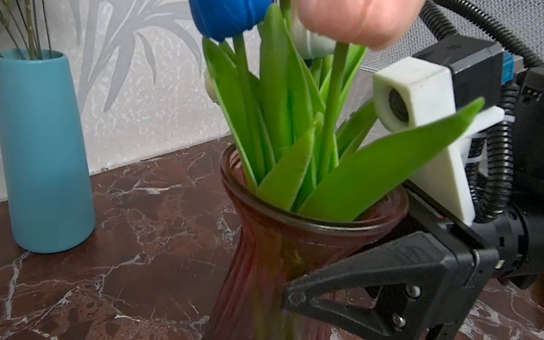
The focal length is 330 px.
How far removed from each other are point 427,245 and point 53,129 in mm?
344

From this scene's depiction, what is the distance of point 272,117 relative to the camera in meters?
0.164

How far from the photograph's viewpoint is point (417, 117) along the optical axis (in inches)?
6.43

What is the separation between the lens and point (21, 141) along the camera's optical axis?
0.301 metres

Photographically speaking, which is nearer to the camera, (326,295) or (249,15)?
(249,15)

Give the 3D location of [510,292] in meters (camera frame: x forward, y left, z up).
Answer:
(0.504, -0.314, -0.157)

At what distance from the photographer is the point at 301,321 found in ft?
0.627

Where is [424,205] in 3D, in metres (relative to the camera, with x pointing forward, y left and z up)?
(0.204, -0.084, -0.019)

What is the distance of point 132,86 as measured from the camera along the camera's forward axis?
596mm

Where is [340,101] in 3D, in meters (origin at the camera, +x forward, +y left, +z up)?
(0.168, -0.031, 0.031)

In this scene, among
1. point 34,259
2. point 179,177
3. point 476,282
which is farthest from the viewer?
point 179,177

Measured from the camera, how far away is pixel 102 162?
1.941ft

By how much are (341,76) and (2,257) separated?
1.390ft

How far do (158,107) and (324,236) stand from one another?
1.927 ft

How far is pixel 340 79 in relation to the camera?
160 millimetres

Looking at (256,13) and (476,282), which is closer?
(256,13)

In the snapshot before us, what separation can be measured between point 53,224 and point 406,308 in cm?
36.4

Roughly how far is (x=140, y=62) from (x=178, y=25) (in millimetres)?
108

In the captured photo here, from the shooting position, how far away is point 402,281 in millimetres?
176

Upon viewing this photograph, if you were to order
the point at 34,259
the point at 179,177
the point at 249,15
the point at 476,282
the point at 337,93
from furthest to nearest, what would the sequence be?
1. the point at 179,177
2. the point at 34,259
3. the point at 476,282
4. the point at 337,93
5. the point at 249,15

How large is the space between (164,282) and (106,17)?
0.419 meters

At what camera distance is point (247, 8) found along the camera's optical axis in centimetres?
13.6

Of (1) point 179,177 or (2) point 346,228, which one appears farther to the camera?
(1) point 179,177
